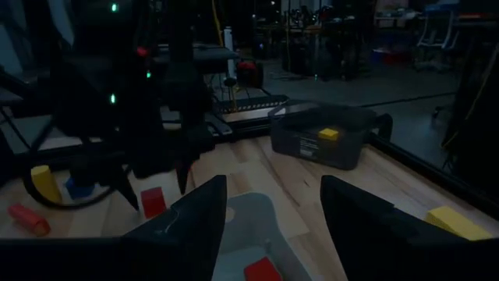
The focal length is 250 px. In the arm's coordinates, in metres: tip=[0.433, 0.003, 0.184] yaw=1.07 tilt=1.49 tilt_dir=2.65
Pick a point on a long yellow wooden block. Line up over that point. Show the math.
Long yellow wooden block: pixel (42, 176)
Where the gripper would land: below the image
Offset right in the image ≈ -0.342 m
Offset up in the image ≈ 0.233 m
Image right, in the arm's axes = (cos(yaw), sin(yaw)) = (cos(1.07), sin(1.07)) = (0.480, 0.877)
Image up, in the arm's axes = (-sin(yaw), cos(yaw)) = (-0.877, 0.480)
Move = offset right × image right + offset up × image up = -0.342 × (0.480, 0.877) + 0.233 × (-0.877, 0.480) = (-0.369, -0.188) m
New position = tip + move = (0.433, 0.003) + (-0.369, -0.188) = (0.064, -0.185) m
Length of the move = √((-0.369)² + (-0.188)²) = 0.414 m
Lined up before the move (within 0.02 m)? 0.414 ≥ 0.02, so no
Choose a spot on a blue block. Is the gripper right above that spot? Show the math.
Blue block: pixel (79, 194)
Where the gripper would land: below the image
Offset right in the image ≈ -0.311 m
Offset up in the image ≈ 0.249 m
Image right, in the arm's axes = (cos(yaw), sin(yaw)) = (cos(1.07), sin(1.07)) = (0.480, 0.877)
Image up, in the arm's axes = (-sin(yaw), cos(yaw)) = (-0.877, 0.480)
Move = offset right × image right + offset up × image up = -0.311 × (0.480, 0.877) + 0.249 × (-0.877, 0.480) = (-0.368, -0.153) m
New position = tip + move = (0.433, 0.003) + (-0.368, -0.153) = (0.065, -0.150) m
Length of the move = √((-0.368)² + (-0.153)²) = 0.399 m
Lined up (within 0.02 m)? 0.399 ≥ 0.02, so no
